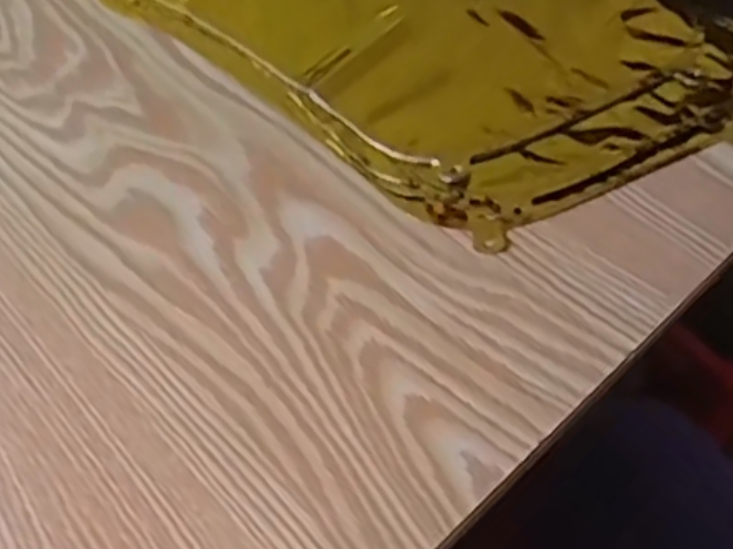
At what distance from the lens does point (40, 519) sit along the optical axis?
1.124 feet

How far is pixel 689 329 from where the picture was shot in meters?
0.710

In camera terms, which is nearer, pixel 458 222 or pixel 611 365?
pixel 611 365

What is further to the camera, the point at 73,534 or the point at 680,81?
the point at 680,81

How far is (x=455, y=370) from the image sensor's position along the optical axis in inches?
14.94

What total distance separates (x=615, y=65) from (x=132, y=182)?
0.281 m

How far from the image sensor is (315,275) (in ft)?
1.353

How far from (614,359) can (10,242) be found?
0.954 feet

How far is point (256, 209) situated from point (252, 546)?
171 millimetres

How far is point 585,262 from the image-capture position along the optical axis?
41.5 cm

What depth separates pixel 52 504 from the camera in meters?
0.346

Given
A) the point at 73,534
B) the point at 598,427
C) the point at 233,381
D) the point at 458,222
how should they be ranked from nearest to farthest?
1. the point at 73,534
2. the point at 233,381
3. the point at 458,222
4. the point at 598,427

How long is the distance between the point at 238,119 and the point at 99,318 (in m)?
0.142

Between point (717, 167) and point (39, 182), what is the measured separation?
1.156 ft

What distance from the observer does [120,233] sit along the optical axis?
430mm

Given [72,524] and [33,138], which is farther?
[33,138]

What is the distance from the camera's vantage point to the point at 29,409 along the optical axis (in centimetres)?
37.2

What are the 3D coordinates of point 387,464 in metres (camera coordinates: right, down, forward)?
(0.008, 0.075, 0.354)

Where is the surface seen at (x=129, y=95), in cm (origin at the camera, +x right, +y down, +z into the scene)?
(-13.6, -10.2, 49.1)

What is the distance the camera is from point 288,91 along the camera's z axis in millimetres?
488

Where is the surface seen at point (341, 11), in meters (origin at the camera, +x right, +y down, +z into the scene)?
(-0.016, -0.168, 0.549)

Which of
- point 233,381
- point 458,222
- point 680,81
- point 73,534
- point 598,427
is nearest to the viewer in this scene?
point 73,534

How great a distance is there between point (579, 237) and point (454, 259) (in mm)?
63
